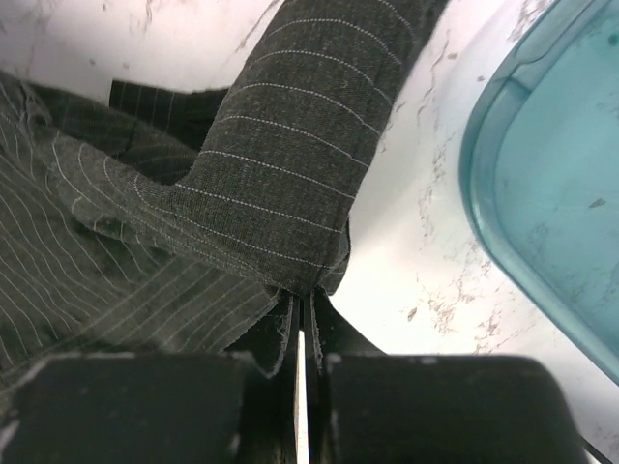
What's nearer the camera in this picture, the spot at pixel <24, 123> or the spot at pixel <52, 55>? Answer: the spot at pixel <24, 123>
What's farther from the viewpoint: the spot at pixel <298, 302> or the spot at pixel <592, 93>? Answer: the spot at pixel <592, 93>
From where this photo was taken, how far away is the spot at pixel <540, 247>? Answer: 314 millimeters
I'd like the distance from the camera to the spot at pixel <150, 264>. Answer: 262 millimeters
The spot at pixel <455, 51> — depth? Answer: 275 millimeters
